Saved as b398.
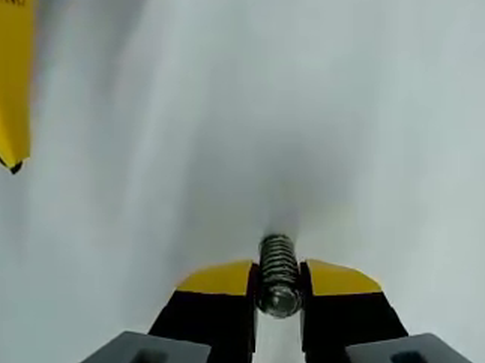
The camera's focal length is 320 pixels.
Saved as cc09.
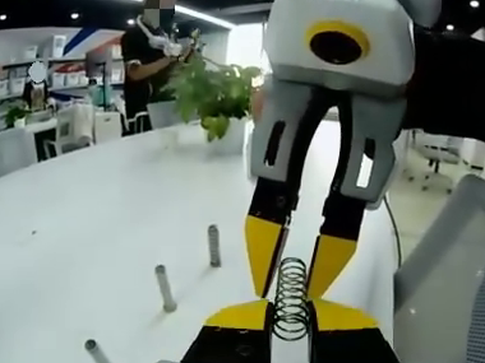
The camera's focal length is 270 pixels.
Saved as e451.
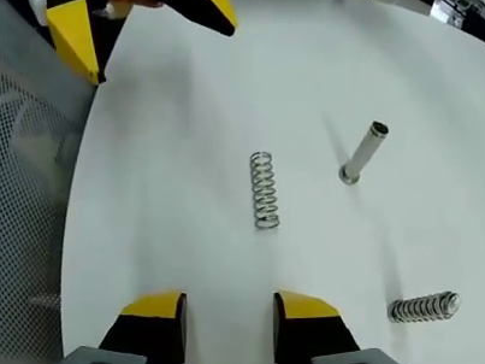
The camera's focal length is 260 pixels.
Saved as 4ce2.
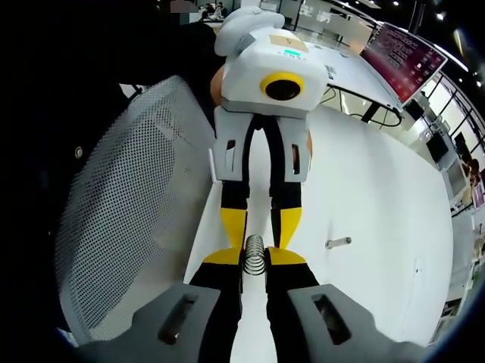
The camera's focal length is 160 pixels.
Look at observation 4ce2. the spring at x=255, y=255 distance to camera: 109 millimetres.
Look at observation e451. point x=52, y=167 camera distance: 186 millimetres.
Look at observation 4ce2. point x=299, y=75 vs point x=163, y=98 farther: Point x=163, y=98.
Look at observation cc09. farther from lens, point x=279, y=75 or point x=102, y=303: Point x=102, y=303.
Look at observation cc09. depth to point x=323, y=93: 145 millimetres.
